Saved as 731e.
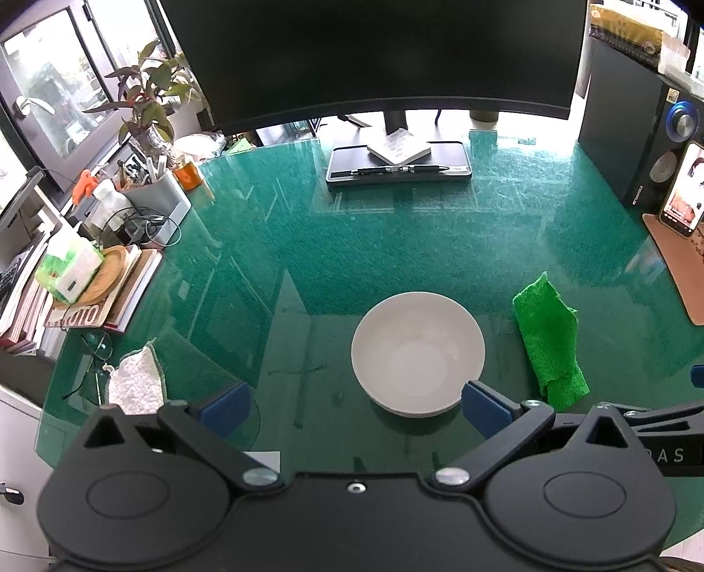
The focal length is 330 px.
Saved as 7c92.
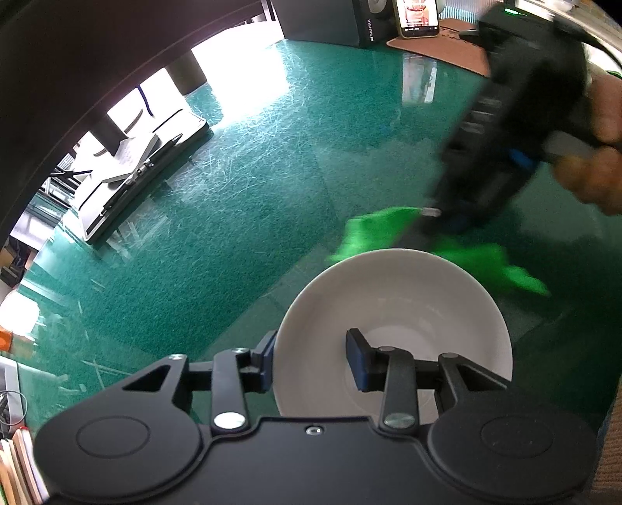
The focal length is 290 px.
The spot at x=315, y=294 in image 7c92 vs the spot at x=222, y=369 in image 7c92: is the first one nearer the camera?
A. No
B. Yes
A

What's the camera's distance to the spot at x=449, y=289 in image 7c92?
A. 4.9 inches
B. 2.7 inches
A

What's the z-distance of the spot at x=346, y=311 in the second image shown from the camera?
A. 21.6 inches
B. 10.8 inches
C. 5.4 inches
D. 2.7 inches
C

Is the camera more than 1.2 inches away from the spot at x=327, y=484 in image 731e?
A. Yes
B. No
A

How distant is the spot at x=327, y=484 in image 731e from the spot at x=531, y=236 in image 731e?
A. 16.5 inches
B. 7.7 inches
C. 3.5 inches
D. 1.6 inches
A

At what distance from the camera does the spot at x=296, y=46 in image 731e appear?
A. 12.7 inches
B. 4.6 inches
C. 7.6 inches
A

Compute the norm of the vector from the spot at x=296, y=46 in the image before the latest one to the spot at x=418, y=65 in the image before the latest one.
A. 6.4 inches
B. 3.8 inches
A

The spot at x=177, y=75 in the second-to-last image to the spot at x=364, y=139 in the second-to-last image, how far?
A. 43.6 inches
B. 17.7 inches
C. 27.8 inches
B

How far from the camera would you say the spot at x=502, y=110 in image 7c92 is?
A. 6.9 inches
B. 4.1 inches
B

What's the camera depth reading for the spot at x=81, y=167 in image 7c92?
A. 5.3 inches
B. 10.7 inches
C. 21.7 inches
C

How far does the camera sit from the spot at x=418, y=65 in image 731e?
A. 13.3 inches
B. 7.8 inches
A

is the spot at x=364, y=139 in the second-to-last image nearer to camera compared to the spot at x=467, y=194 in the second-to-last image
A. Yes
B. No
B

